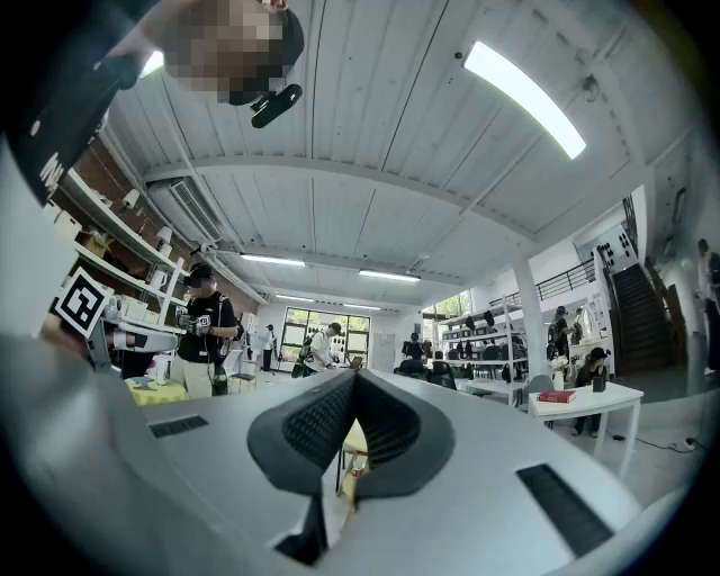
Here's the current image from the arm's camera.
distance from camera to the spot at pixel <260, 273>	4.49 m
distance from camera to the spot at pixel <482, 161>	1.28 m
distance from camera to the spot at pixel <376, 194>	1.91 m
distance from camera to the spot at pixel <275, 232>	2.75 m
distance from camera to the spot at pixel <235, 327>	1.27 m
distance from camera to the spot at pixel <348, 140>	1.31 m
